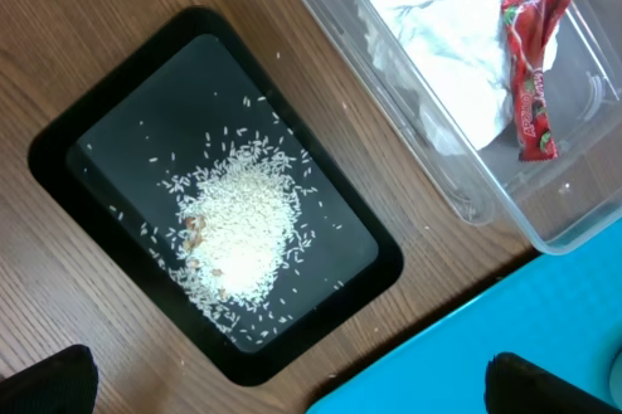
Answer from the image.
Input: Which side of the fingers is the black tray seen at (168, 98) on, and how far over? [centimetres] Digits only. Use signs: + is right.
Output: -10.6
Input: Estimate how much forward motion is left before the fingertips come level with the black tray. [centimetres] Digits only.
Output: 28.2
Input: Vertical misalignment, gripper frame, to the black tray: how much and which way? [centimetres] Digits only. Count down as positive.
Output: -1.7
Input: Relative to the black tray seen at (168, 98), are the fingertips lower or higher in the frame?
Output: lower
